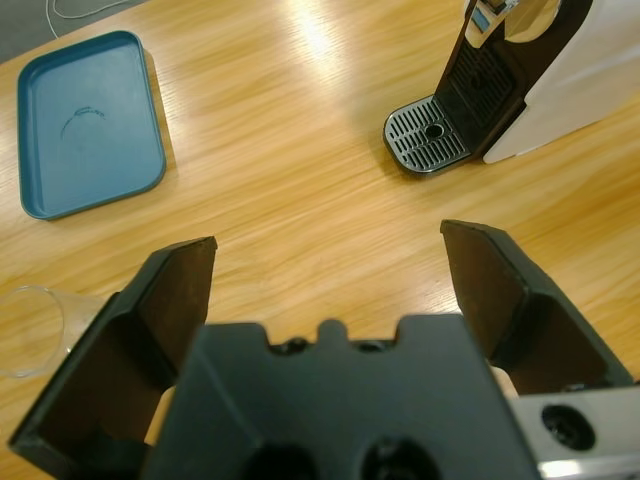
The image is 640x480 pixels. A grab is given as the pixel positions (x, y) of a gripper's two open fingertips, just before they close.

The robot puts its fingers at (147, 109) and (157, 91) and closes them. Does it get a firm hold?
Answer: No

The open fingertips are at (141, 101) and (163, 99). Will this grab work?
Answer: Yes

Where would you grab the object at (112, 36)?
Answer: [[16, 145], [37, 137]]

